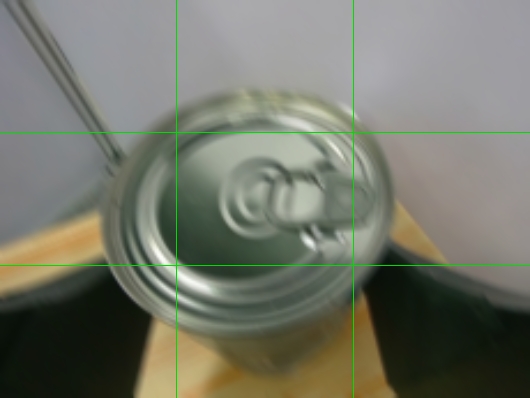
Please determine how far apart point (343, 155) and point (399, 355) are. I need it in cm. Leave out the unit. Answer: 6.6
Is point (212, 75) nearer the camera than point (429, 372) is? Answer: nope
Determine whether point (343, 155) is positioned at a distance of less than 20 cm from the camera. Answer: yep
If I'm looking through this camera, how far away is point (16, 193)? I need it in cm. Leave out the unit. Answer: 63.9
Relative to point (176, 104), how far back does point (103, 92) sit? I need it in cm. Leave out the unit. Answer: 13.4
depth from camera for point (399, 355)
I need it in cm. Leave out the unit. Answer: 10.2
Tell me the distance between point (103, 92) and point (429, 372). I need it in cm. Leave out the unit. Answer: 66.1
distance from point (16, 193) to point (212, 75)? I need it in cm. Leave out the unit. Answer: 53.0
